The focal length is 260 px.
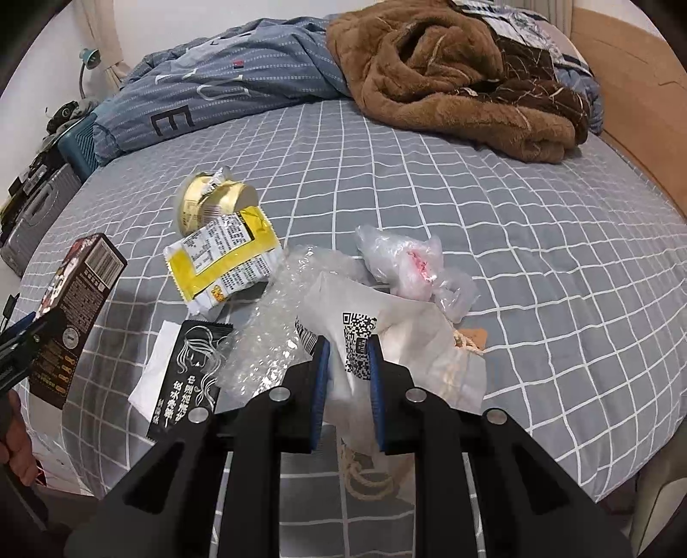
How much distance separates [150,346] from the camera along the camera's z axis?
0.205m

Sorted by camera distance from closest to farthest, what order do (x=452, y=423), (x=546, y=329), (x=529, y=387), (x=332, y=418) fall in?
(x=452, y=423) < (x=332, y=418) < (x=529, y=387) < (x=546, y=329)

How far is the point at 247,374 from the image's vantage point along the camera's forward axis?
6.56 inches

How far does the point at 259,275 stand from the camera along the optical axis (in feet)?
0.711

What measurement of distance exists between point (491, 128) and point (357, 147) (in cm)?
24.3

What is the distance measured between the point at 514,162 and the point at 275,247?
427 mm

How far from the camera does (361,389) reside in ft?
0.343

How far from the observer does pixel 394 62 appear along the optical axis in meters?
0.425

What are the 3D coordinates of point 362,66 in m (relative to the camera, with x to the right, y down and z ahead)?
(0.030, -0.509, 0.481)

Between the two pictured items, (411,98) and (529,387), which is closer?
(529,387)

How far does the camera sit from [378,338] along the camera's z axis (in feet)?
0.370

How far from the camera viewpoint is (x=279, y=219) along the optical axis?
297 mm

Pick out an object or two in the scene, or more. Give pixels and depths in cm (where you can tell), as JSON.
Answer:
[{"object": "clear plastic bag", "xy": [407, 265]}, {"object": "wooden headboard", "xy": [643, 98]}, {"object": "brown fleece blanket", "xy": [451, 77], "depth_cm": 41.5}, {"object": "yellow wrapper", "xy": [223, 258], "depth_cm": 20.8}, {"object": "QR code", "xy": [357, 338], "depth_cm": 11.6}, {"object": "yellow cup", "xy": [205, 201], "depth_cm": 21.8}]

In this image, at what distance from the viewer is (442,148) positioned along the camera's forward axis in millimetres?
404

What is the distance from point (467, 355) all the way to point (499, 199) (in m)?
0.260

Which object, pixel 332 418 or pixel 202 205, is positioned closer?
pixel 332 418

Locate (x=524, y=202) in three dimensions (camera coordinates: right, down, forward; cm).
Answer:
(23.9, -10.5, 29.5)

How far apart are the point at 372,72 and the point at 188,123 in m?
0.548
